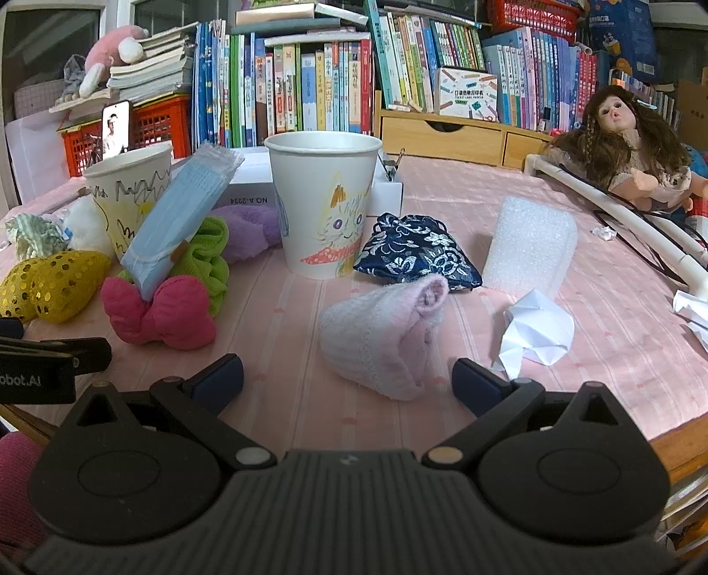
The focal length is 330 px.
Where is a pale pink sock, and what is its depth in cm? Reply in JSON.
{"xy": [385, 332], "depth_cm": 12.4}
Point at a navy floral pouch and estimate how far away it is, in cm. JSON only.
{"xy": [416, 254], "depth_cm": 19.5}
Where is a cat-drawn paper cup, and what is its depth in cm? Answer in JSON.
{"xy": [325, 208], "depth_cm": 19.0}
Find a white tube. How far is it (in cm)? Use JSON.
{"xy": [619, 217], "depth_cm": 29.9}
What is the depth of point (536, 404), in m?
0.07
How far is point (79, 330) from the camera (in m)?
0.16
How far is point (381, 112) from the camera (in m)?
0.54
